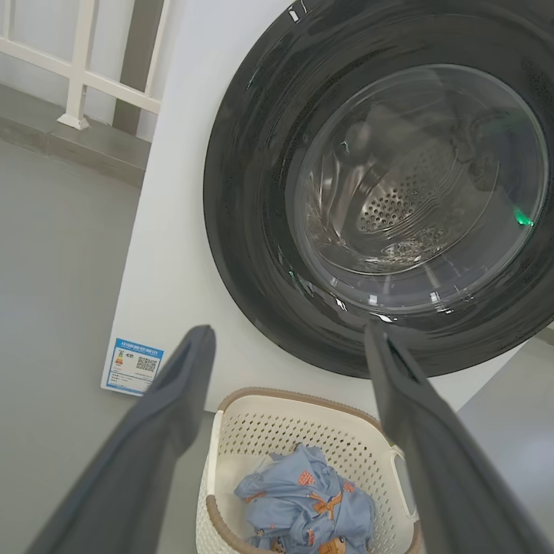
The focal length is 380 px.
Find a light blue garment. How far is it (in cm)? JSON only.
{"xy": [279, 489], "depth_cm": 49.6}
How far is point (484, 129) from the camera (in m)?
0.427
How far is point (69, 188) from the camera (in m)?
1.031
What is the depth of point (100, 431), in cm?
54.2
